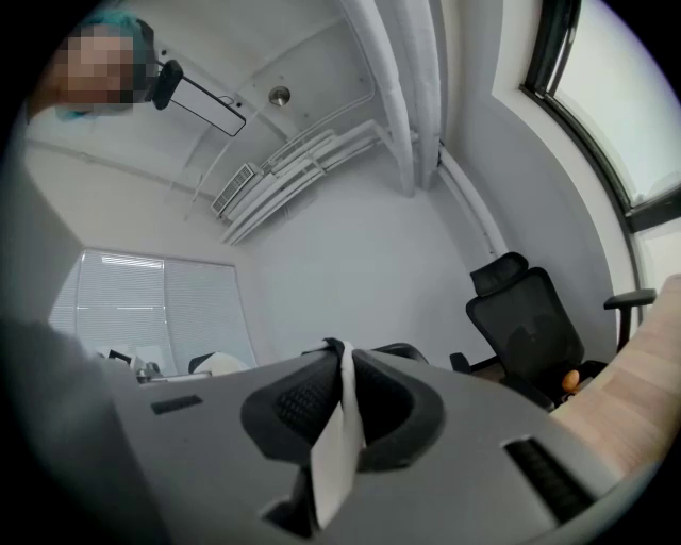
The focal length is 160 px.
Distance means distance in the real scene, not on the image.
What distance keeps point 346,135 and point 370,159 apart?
556mm

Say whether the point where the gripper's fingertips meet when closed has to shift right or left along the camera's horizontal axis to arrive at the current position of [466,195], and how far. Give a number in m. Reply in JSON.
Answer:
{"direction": "right", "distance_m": 0.969}

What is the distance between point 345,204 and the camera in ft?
6.644

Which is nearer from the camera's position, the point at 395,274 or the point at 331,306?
the point at 395,274

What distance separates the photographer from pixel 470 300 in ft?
2.399

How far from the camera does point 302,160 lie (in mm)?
1687

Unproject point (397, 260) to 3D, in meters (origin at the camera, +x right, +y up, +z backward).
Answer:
(0.578, 0.109, -1.693)

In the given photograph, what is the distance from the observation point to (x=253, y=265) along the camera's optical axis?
8.861 ft

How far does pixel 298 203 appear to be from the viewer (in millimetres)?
2387

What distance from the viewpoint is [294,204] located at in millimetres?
2426

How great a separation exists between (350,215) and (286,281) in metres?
1.320

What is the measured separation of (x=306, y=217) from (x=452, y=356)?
2.304m

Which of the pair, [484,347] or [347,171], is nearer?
[484,347]

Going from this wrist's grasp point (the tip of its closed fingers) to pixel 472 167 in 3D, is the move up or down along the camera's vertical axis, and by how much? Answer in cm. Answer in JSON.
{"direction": "up", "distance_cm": 89.9}

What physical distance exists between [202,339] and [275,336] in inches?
41.79

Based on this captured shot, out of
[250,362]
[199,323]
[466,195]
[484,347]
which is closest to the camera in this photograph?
[466,195]

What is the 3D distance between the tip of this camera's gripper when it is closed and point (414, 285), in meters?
1.666

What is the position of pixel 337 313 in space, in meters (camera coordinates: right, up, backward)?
(-0.078, -0.530, -1.926)

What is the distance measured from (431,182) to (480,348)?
184.3 centimetres

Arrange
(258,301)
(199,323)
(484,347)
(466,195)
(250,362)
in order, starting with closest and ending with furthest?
(466,195) < (484,347) < (199,323) < (250,362) < (258,301)

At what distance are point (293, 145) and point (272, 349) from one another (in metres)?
3.027

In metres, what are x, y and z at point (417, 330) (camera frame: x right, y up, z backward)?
(0.767, -0.630, -1.536)

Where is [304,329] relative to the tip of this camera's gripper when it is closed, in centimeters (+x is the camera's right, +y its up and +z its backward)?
(-53.7, -76.5, -200.0)

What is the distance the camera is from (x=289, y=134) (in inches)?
65.90

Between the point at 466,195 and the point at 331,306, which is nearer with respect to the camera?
the point at 466,195

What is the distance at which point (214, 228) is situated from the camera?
2387mm

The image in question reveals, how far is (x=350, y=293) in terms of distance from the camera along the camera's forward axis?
6.171 feet
